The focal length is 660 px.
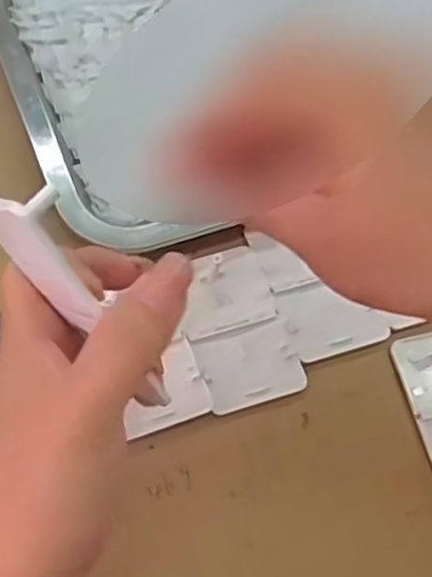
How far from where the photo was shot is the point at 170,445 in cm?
32.6

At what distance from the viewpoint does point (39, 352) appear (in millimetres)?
216

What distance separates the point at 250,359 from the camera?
0.35 meters

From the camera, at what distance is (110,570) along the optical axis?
29.1 cm

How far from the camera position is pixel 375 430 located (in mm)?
348

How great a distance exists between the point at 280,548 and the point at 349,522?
0.119ft

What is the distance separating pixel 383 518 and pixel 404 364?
3.27 inches

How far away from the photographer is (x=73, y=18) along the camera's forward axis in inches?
16.70

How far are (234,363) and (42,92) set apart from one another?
190mm

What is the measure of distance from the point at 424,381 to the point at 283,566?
123 millimetres

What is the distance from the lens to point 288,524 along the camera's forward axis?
31.8cm

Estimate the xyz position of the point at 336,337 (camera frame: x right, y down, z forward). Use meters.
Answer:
(0.063, 0.028, 0.368)

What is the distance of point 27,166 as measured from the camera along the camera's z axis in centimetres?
37.8

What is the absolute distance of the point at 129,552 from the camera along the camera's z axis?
297 millimetres

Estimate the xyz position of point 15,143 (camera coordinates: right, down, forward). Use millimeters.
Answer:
(-114, -80, 386)

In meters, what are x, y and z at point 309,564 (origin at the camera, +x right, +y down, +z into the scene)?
(0.046, 0.133, 0.311)
